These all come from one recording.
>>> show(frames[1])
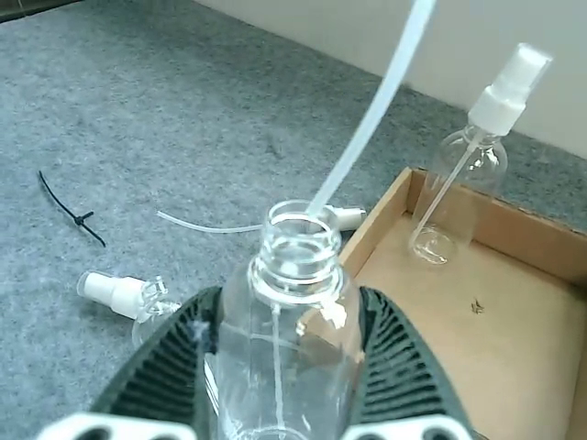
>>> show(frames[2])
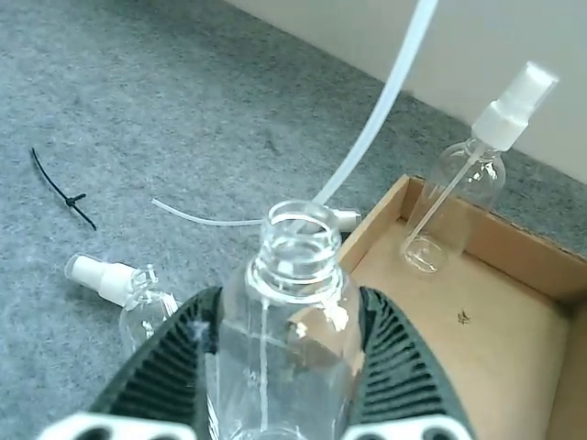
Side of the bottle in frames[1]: right.
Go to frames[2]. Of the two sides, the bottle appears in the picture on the right.
